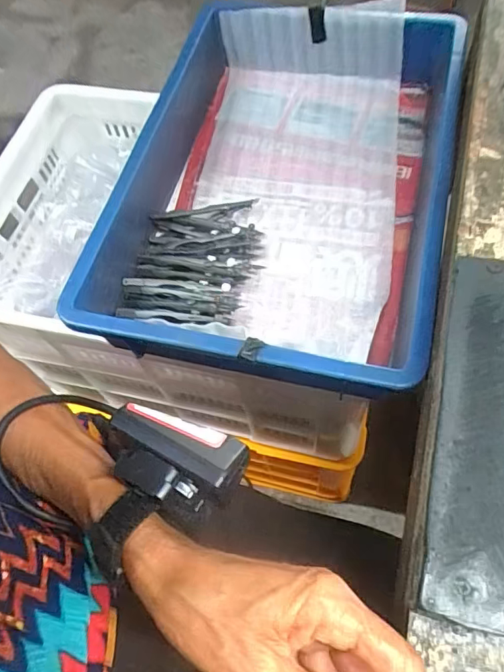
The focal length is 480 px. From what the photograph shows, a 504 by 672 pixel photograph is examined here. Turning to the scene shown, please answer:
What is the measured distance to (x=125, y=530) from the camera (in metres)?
0.218

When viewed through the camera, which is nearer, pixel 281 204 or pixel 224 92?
pixel 281 204

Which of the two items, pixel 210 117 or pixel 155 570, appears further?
pixel 210 117

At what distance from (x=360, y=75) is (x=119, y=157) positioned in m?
0.332

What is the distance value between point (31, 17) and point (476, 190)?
1648mm

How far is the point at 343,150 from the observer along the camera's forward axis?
1.708 ft

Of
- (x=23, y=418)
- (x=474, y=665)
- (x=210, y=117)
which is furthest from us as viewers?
(x=210, y=117)

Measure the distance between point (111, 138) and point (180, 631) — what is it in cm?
63.3

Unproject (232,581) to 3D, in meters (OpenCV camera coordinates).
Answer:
(-0.008, 0.102, 0.194)

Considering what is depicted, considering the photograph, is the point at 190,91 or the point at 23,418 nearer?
the point at 23,418

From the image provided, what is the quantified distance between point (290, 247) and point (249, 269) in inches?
1.97

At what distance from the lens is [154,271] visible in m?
0.466

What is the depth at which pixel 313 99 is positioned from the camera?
1.816ft

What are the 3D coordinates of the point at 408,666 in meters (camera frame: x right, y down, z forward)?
(0.059, 0.125, 0.175)

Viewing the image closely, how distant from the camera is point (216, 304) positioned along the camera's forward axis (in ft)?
1.410

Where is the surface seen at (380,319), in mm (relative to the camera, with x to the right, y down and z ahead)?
(115, -15, 427)

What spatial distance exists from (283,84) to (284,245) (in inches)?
8.45

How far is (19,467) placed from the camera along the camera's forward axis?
268mm

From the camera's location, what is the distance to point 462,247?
0.328 m

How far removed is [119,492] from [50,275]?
43.3 centimetres

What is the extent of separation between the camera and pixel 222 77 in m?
0.588

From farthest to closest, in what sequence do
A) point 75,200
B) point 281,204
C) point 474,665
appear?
1. point 75,200
2. point 281,204
3. point 474,665

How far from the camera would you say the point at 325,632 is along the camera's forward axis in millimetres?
182
